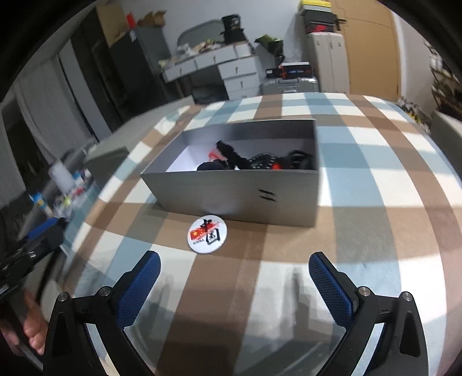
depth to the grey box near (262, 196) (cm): 14.5
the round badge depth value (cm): 17.4
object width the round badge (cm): 4.3
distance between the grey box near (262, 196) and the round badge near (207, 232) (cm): 6.7
